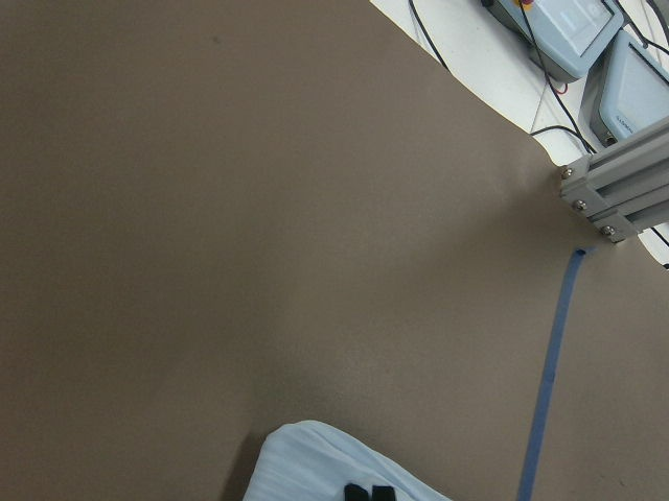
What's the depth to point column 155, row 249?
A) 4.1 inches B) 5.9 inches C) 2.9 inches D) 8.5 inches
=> D
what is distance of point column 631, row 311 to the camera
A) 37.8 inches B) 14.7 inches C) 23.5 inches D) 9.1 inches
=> B
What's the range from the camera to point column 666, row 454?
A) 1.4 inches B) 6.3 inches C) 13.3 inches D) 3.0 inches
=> C
